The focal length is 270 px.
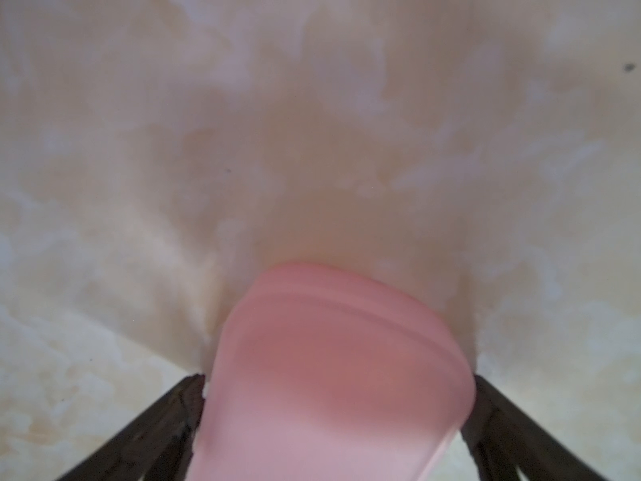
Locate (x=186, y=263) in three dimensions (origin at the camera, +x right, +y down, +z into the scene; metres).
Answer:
(-0.041, 0.007, 0.084)

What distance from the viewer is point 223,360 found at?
0.09 metres

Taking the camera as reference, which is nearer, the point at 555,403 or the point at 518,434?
the point at 518,434

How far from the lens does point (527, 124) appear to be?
6.3 centimetres

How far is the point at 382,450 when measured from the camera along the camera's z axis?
0.08 m

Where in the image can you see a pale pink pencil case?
(329, 332)

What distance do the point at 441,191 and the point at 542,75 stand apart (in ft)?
0.10

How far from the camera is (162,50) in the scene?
0.07 meters

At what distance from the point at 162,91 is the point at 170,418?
0.08 meters

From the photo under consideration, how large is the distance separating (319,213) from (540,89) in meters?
0.06

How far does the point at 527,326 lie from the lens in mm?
80

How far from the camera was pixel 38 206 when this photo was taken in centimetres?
8.3

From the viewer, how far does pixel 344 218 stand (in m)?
0.07

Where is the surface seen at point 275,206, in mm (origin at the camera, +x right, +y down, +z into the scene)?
(-12, -9, 75)

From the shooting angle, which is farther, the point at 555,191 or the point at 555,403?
the point at 555,403

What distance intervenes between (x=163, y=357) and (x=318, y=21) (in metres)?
0.11

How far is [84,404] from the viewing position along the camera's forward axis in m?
0.11
